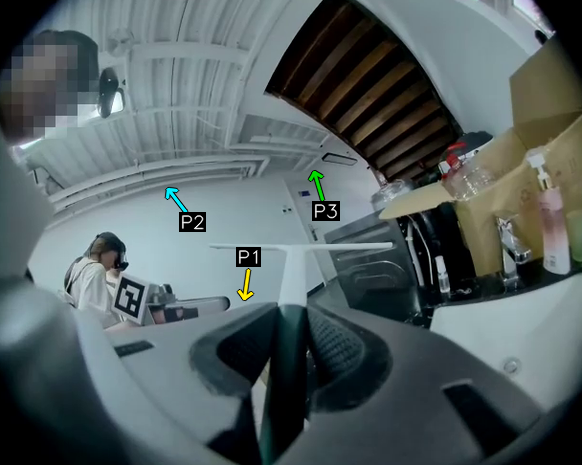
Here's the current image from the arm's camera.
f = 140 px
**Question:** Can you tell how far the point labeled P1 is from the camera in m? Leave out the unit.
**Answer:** 1.79

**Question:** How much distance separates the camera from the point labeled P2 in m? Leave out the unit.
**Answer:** 1.63

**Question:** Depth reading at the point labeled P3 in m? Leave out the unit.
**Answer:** 3.22

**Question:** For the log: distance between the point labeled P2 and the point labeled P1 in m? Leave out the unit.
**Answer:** 1.87

